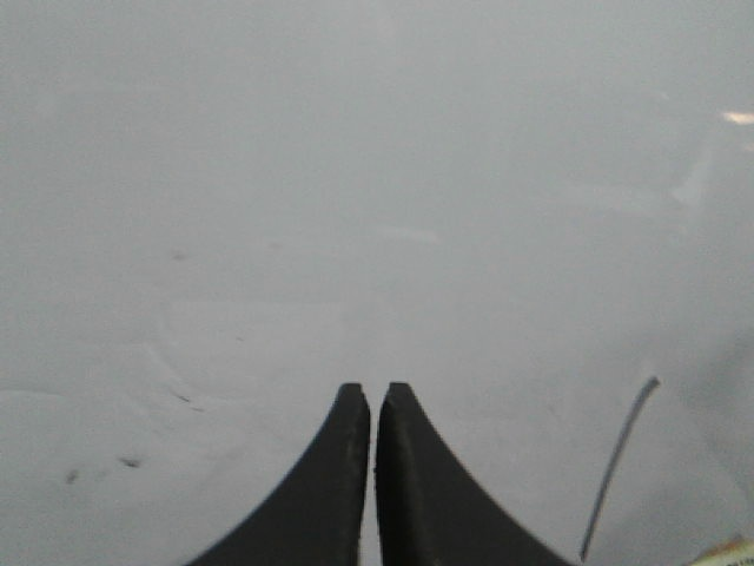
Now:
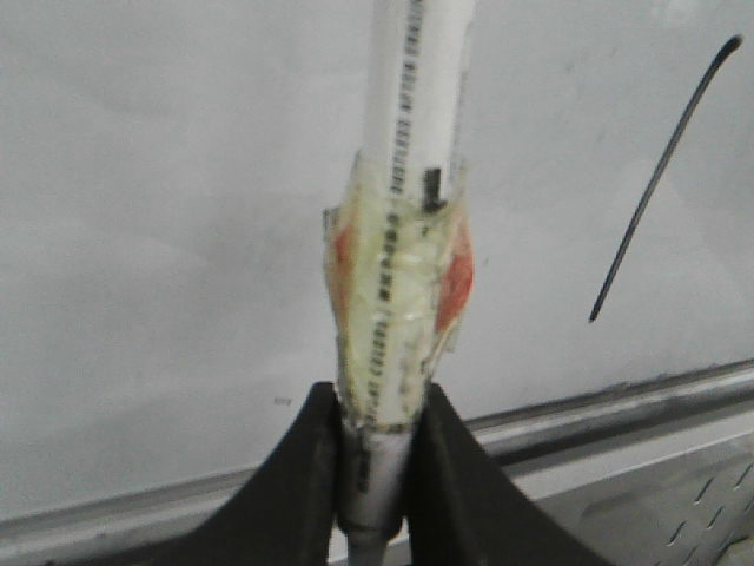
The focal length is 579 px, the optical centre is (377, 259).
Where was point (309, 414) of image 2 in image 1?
on the gripper
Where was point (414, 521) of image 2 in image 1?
on the gripper
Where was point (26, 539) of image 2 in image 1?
out of view
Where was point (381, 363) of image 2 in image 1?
out of view
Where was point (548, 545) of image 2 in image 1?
on the gripper
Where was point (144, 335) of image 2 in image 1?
out of view
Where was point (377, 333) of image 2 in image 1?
out of view
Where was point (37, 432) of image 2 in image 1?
out of view
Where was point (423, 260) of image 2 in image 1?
out of view
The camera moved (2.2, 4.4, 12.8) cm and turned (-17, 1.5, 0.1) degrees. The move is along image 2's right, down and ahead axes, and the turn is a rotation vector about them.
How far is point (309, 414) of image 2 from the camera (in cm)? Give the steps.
In image 1: it moves with the camera, so can't triangulate
Depth by eye ≈ 9.7 cm
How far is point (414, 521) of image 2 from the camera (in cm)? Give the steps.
In image 1: it moves with the camera, so can't triangulate
Depth by eye ≈ 9.8 cm
